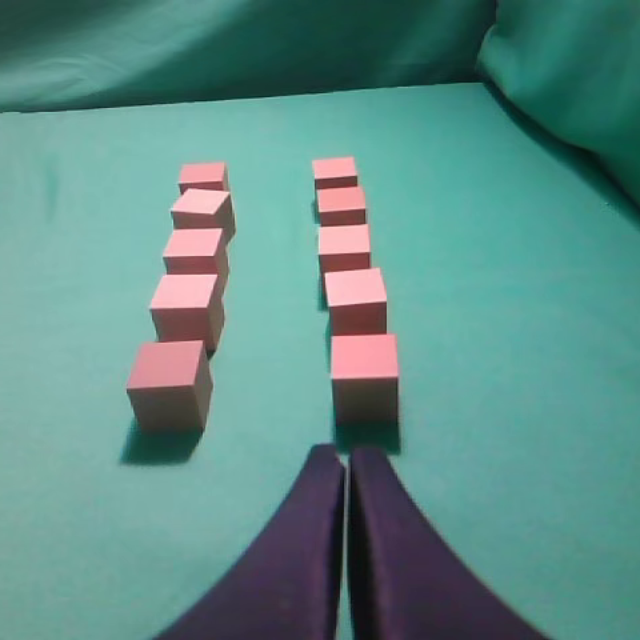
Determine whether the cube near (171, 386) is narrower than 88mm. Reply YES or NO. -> YES
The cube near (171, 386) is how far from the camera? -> 28.3cm
